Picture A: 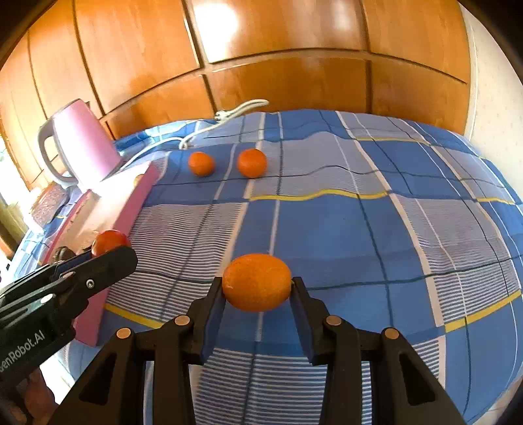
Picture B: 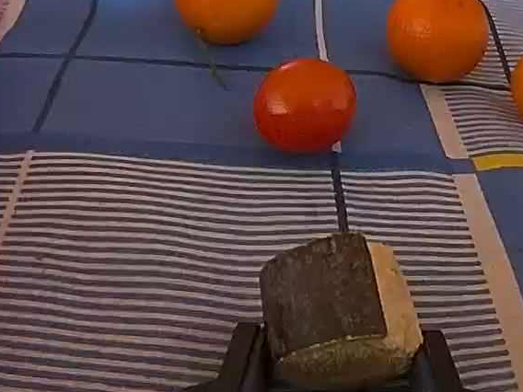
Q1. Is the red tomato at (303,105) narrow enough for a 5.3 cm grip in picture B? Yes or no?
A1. Yes.

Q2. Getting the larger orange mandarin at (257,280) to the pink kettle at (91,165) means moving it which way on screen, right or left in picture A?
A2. left

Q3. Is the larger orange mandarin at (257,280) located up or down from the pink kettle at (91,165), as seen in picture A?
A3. down

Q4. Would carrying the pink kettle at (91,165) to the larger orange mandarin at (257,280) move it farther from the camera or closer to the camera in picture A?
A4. closer

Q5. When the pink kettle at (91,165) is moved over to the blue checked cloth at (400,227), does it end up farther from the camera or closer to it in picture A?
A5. closer

